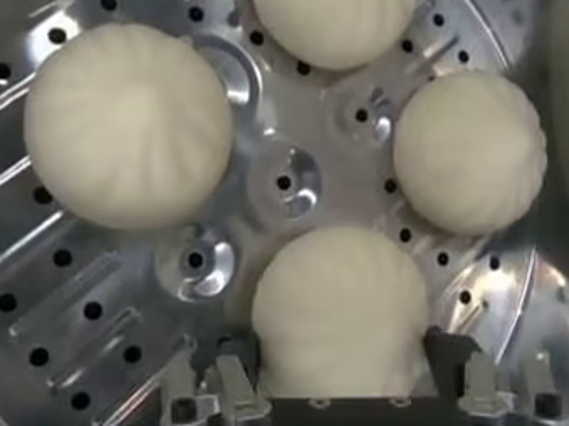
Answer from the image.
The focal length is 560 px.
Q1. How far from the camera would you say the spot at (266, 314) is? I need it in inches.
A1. Roughly 9.3 inches.

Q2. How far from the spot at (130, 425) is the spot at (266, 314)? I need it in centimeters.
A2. About 6.8 centimeters, straight-line.

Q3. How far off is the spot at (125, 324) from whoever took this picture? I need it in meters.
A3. The spot at (125, 324) sits about 0.223 meters away.

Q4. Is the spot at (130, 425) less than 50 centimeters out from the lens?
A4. Yes.

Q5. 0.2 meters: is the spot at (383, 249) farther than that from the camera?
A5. Yes.

